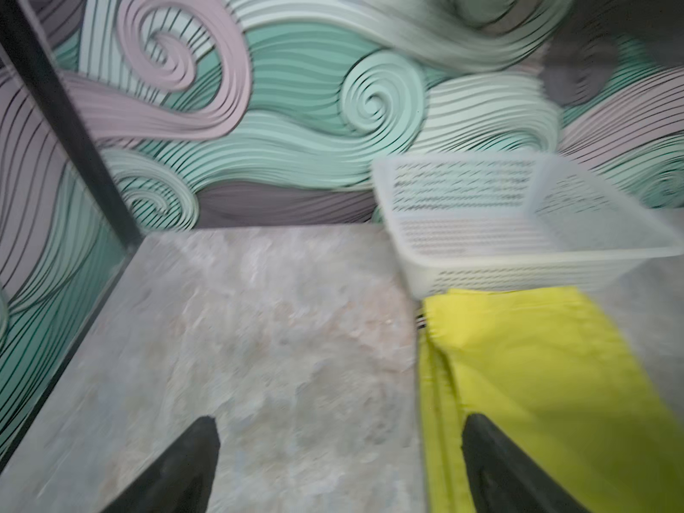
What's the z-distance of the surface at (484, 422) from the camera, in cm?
I'd estimate 8.6cm.
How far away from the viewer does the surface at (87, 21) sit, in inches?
The camera is 13.7in from the surface at (87, 21).
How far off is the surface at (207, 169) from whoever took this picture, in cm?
I'd say 47.1cm.
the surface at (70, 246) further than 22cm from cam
yep
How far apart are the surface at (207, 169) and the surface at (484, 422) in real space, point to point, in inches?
Around 19.7in.
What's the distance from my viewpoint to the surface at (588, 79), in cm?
Roughly 46.1cm from the viewpoint.
